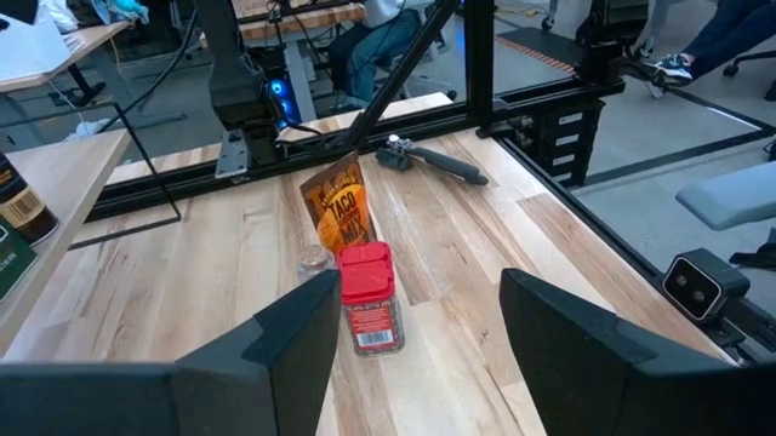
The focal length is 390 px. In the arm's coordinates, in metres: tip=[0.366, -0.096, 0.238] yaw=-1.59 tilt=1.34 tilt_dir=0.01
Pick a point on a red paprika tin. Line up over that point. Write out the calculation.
Red paprika tin: pixel (365, 264)
Going straight down, the gripper lands: below the picture
Error right in the picture ≈ -0.052 m
Error up in the picture ≈ 0.178 m
Picture right, in the arm's axes = (cos(yaw), sin(yaw)) = (cos(-1.59), sin(-1.59)) = (-0.019, -1.000)
Picture up, in the arm's axes = (-sin(yaw), cos(yaw)) = (1.000, -0.019)
Move = error right * picture right + error up * picture up = -0.052 * (-0.019, -1.000) + 0.178 * (1.000, -0.019) = (0.179, 0.049) m
New position = tip + move = (0.366, -0.096) + (0.179, 0.049) = (0.545, -0.047) m
Length of the move = sqrt(0.179^2 + 0.049^2) = 0.186 m
Lined up already (within 0.02 m)? 0.186 >= 0.02, so no
